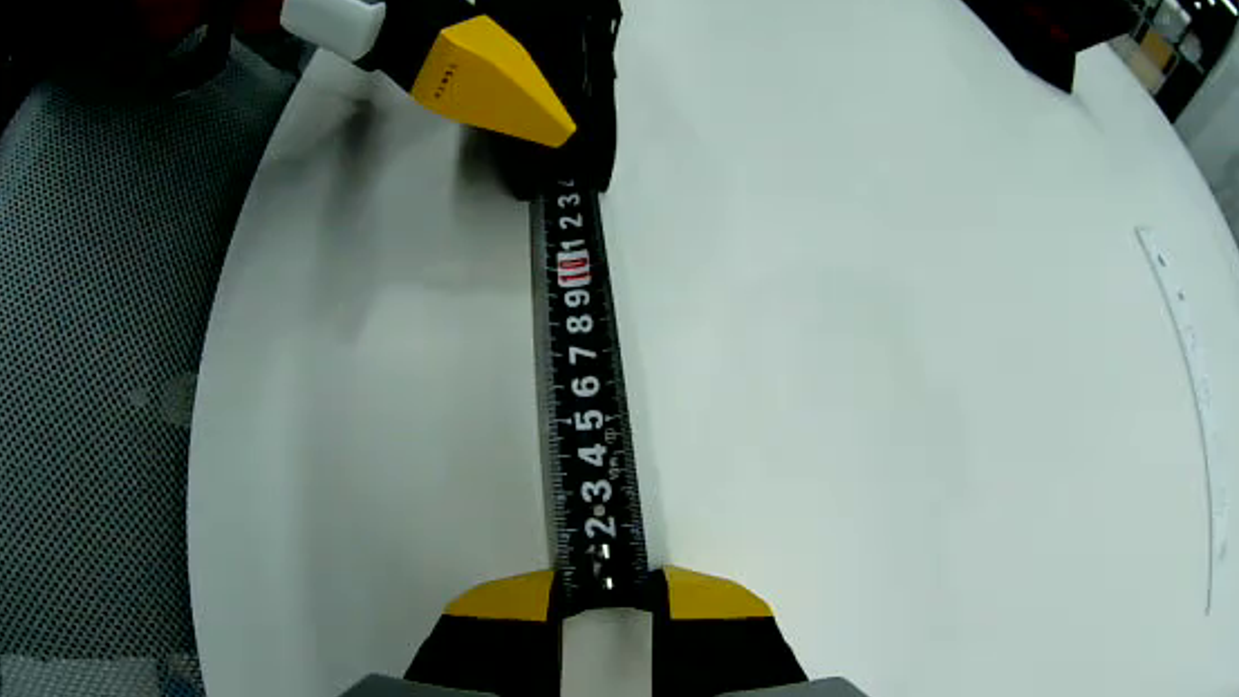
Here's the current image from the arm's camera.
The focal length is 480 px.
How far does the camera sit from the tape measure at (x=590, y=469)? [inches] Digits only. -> 5
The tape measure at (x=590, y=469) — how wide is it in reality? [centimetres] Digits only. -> 2
